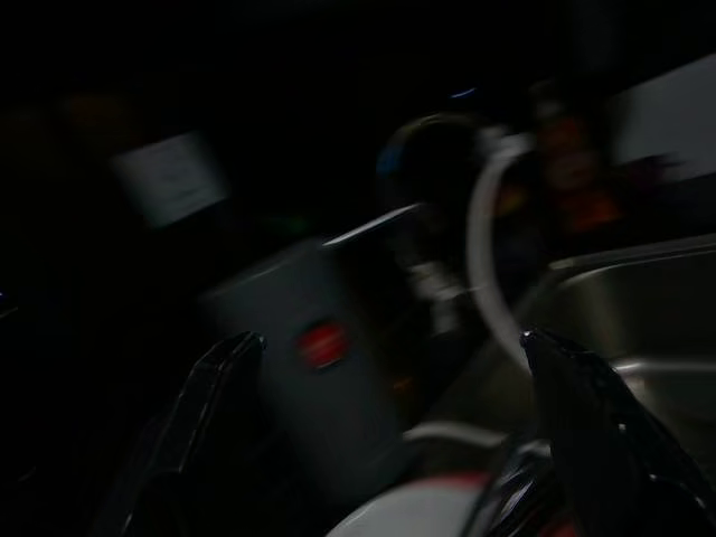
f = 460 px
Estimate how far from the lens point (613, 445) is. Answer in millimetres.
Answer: 72 mm.
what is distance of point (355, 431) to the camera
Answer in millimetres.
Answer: 411 mm.
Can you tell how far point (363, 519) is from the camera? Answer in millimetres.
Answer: 327 mm.
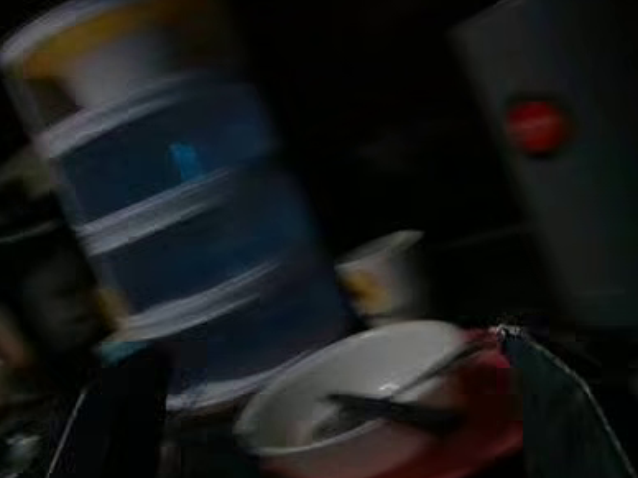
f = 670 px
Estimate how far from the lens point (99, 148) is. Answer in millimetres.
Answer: 636 mm.
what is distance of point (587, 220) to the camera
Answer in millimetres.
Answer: 456 mm.
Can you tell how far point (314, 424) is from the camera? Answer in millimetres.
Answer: 466 mm.
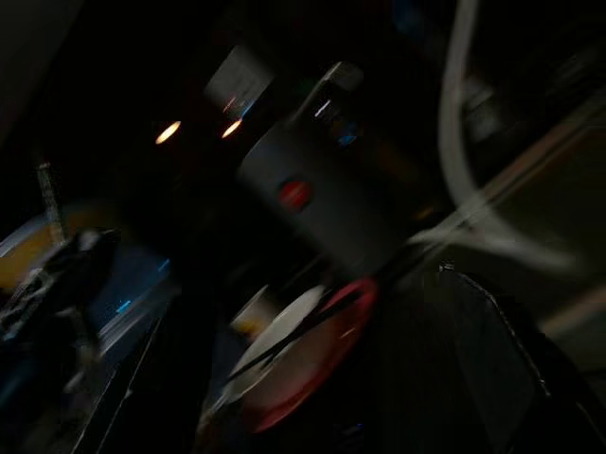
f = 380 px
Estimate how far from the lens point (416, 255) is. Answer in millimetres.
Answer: 509 mm.
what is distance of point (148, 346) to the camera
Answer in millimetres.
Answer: 77 mm.
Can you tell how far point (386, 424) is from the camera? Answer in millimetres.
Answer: 252 mm.
